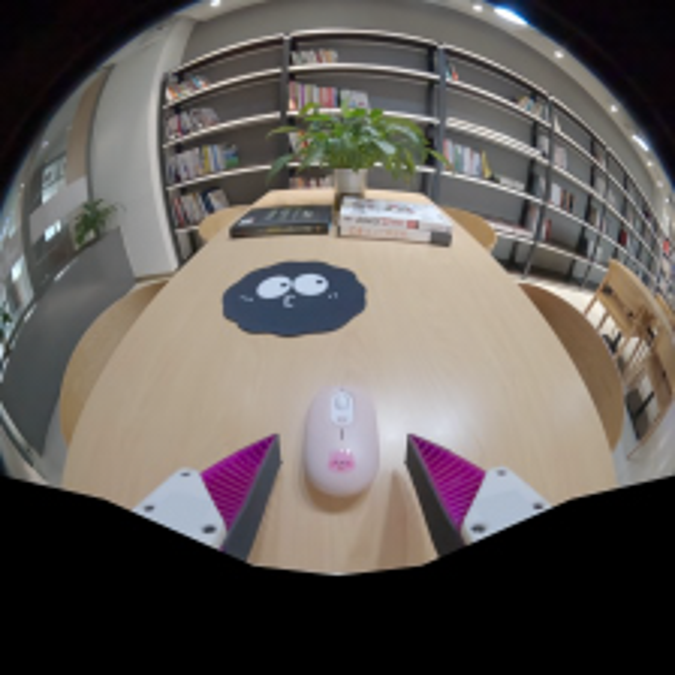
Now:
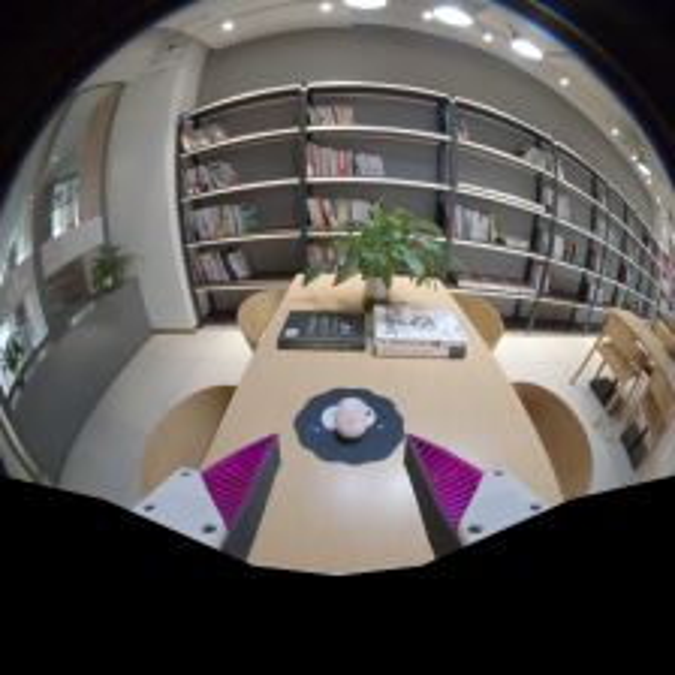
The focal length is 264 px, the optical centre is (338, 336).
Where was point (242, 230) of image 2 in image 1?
[223, 168]
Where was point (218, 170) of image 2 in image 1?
[200, 115]
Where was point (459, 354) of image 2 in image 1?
[443, 240]
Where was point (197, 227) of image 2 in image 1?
[178, 171]
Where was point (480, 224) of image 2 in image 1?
[472, 160]
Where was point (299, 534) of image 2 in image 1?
[190, 432]
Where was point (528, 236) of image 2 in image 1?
[524, 180]
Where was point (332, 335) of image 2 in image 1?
[291, 220]
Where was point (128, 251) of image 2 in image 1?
[110, 203]
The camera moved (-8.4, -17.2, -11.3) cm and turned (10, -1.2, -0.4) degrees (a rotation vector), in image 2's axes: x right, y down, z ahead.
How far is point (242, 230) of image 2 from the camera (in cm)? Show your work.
In image 1: (223, 168)
Lens distortion: too large to triangulate
Estimated depth ≈ 206.5 cm
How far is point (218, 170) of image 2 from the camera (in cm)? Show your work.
In image 1: (200, 115)
Lens distortion: too large to triangulate
Estimated depth ≈ 171.8 cm
